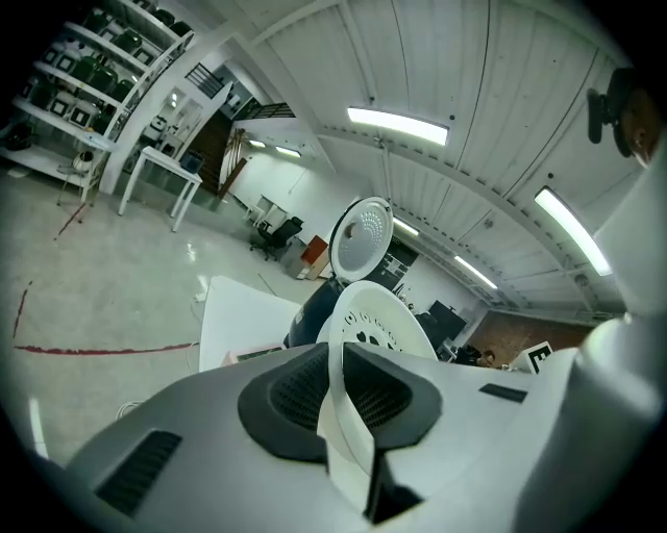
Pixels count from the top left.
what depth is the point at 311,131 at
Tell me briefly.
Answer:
It's roughly 256 centimeters from the lens.
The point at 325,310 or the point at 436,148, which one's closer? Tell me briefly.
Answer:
The point at 325,310 is nearer.
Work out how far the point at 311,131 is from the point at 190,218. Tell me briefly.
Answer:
Around 275 centimeters, point to point.
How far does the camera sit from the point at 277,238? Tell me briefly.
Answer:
Its depth is about 317 centimeters.
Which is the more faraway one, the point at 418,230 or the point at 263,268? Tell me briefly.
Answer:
The point at 418,230 lies farther out.
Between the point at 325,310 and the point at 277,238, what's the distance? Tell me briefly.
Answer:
About 317 centimeters.
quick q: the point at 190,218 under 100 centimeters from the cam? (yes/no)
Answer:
no
